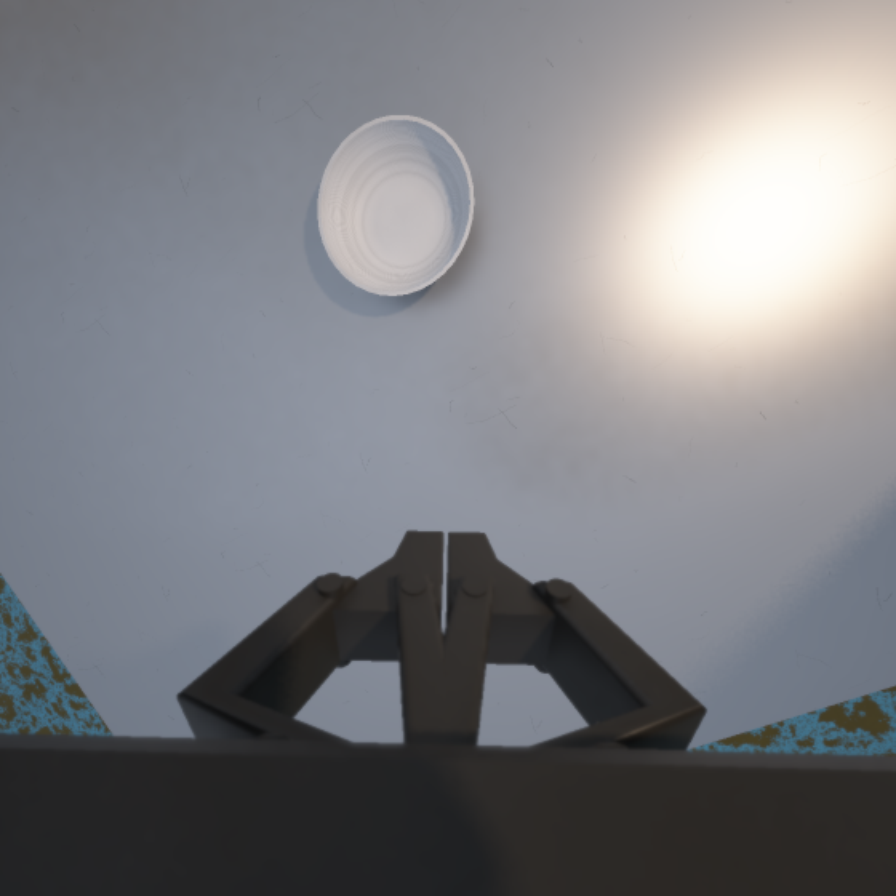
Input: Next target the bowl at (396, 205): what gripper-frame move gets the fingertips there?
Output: left: 46 mm, then up: 86 mm, then forward: 314 mm
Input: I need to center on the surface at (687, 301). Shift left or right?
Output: right
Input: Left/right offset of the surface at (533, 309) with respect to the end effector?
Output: right: 66 mm
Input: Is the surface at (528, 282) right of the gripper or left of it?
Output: right
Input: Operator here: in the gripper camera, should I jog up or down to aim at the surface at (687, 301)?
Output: up
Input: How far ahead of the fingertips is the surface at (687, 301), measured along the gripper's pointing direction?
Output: approx. 250 mm
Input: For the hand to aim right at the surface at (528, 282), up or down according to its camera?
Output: up
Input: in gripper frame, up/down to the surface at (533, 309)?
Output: up: 12 mm
